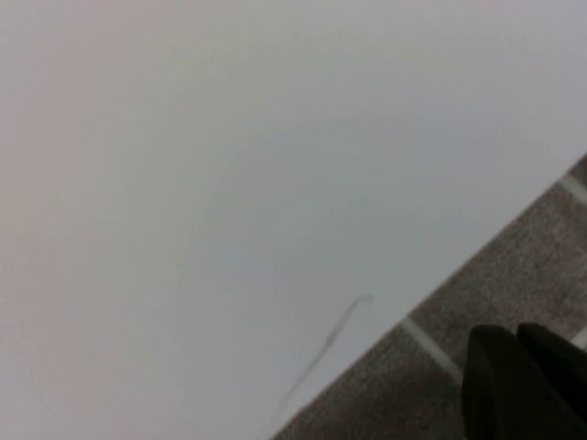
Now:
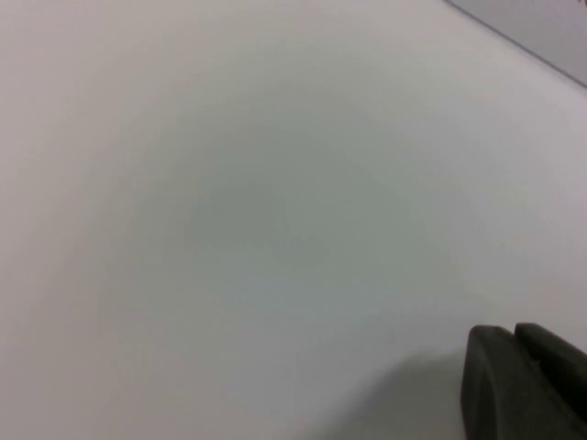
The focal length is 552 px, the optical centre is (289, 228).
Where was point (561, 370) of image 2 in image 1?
on the gripper
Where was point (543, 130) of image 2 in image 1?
out of view
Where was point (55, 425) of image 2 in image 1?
out of view
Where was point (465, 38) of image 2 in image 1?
out of view
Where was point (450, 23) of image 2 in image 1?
out of view
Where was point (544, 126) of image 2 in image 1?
out of view
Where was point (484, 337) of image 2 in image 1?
on the gripper
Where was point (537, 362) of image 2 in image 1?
on the gripper
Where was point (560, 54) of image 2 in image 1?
out of view
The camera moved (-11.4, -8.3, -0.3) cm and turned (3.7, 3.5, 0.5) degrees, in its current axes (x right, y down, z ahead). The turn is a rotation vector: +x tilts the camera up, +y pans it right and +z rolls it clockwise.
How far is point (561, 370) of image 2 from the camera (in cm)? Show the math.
In image 1: it moves with the camera, so can't triangulate
Estimated depth ≈ 9.1 cm
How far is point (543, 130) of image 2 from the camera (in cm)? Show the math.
In image 1: out of view, so can't triangulate
Estimated depth ≈ 17.8 cm
